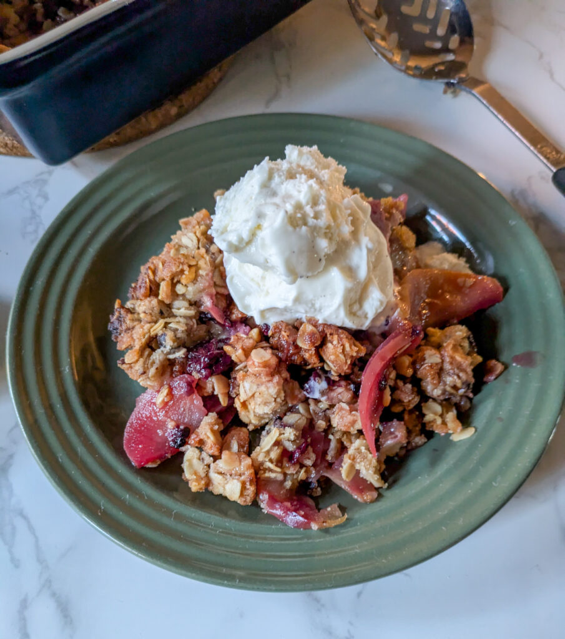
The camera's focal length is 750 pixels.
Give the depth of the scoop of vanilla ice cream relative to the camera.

~254 mm.

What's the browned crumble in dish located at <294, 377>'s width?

~141 mm.

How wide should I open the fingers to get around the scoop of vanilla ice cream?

~70 mm.

